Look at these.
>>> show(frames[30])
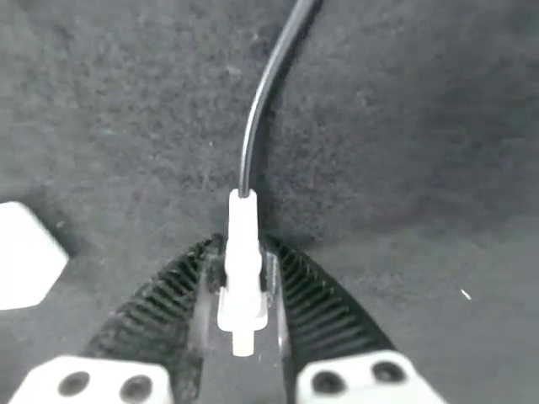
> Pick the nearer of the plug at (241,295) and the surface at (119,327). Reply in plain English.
The surface at (119,327) is closer.
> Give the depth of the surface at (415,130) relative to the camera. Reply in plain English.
Looks like 100 mm.
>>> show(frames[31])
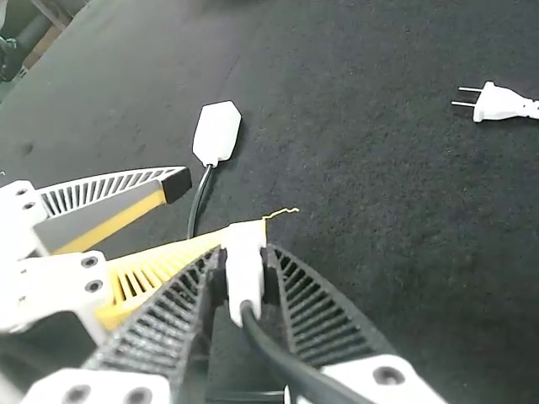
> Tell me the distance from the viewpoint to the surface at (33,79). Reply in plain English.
The surface at (33,79) sits about 507 mm away.
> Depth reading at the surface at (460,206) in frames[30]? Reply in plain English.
Estimated at 114 mm.
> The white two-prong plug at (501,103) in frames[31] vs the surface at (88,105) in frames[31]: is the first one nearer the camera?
yes
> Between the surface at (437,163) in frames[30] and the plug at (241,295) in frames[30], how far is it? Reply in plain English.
Looks like 68 mm.
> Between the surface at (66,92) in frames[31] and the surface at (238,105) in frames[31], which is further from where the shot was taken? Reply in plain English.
The surface at (66,92) in frames[31] is further.
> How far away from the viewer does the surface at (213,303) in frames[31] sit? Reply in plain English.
It's about 110 mm away.
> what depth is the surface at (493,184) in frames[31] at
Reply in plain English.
207 mm from the camera.
